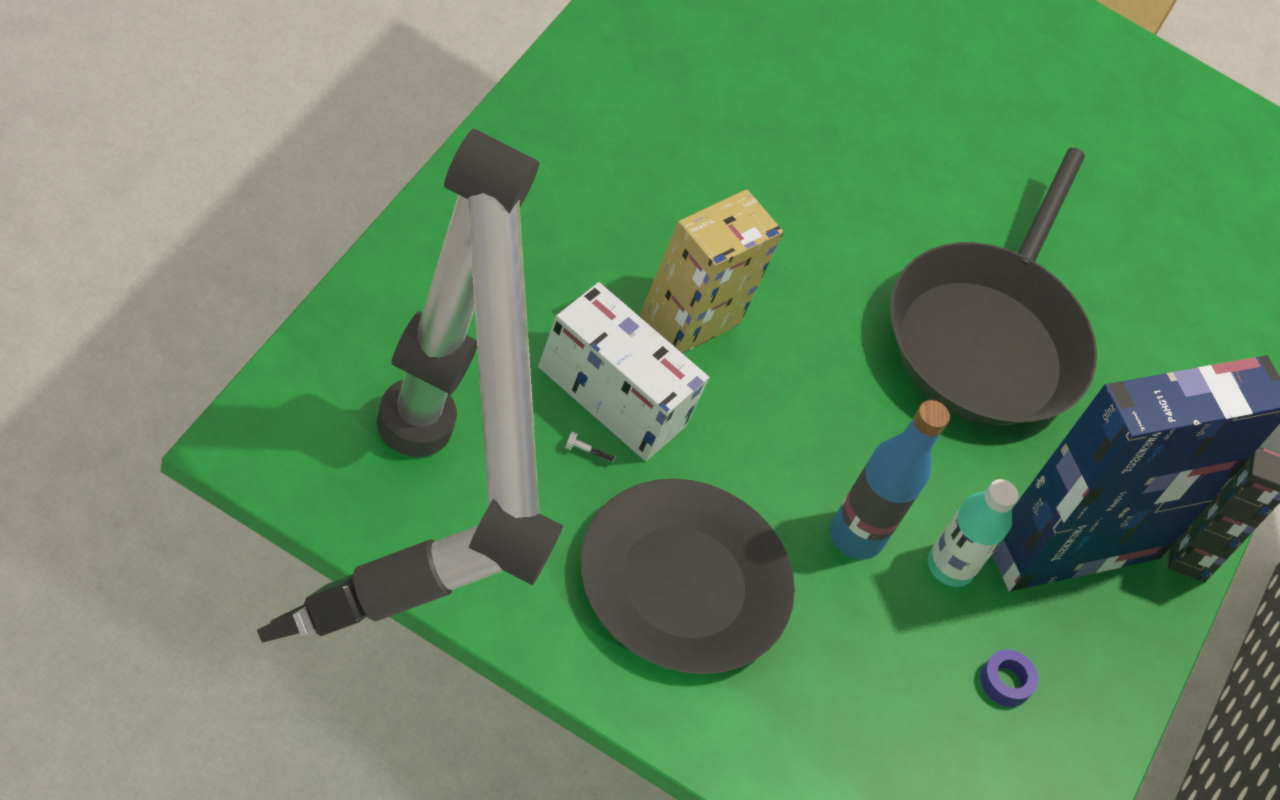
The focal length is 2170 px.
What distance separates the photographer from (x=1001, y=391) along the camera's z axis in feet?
7.817

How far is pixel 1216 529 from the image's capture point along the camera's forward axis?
223.4 centimetres

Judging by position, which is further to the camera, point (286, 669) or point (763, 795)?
point (286, 669)

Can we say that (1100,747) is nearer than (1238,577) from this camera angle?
Yes

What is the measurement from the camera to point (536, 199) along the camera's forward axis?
93.72 inches

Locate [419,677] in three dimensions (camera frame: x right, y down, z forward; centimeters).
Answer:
(-29.5, 37.1, 289.8)

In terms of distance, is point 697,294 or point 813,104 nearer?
point 697,294

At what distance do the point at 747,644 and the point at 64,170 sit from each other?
1569mm

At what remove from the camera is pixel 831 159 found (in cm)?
251.9

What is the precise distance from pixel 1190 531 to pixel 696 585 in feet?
1.769

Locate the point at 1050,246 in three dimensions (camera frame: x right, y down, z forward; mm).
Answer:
(479, -179, 2526)

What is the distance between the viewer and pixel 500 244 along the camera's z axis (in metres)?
1.863

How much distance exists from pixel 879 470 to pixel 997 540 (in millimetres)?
149

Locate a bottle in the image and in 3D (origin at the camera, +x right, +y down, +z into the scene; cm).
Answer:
(973,534), at (33.1, 13.4, 215.2)

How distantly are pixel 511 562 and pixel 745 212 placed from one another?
0.537 m

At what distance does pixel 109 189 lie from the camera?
321.5 cm

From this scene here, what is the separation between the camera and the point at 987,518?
2.138 metres

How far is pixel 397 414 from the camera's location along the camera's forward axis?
214.2 centimetres
